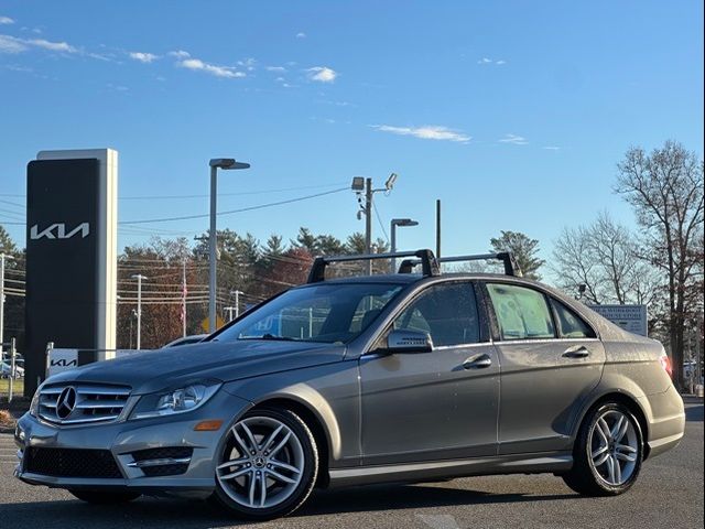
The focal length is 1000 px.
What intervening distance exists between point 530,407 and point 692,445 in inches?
50.7

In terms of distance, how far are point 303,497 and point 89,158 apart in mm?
19500

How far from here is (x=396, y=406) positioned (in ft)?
20.7

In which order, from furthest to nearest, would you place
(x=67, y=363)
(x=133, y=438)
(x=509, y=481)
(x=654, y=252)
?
(x=654, y=252) → (x=67, y=363) → (x=509, y=481) → (x=133, y=438)

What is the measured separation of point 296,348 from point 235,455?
0.80m

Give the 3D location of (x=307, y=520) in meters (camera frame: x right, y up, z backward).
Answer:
(-0.27, -1.53, -5.94)

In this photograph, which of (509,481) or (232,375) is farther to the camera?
(509,481)

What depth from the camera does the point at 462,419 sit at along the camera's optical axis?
21.6 feet

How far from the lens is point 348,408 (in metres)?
6.14

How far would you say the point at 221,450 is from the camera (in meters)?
5.70

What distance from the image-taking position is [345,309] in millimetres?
6879

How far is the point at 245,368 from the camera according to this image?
5879 mm

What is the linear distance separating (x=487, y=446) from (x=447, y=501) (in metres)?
0.50

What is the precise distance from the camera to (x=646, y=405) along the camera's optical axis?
24.6ft

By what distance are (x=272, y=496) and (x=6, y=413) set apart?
43.9 feet

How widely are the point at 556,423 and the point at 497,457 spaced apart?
1.86ft

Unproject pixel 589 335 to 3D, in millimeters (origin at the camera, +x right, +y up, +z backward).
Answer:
(1772, -530, -7445)

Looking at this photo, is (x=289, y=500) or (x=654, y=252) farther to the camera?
(x=654, y=252)

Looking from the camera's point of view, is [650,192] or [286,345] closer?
[286,345]

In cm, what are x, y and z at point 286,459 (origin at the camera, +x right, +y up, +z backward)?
(-39, -116, -594)

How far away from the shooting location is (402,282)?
6.93 meters

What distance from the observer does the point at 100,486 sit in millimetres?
5676

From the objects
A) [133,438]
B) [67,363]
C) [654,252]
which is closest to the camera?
[133,438]
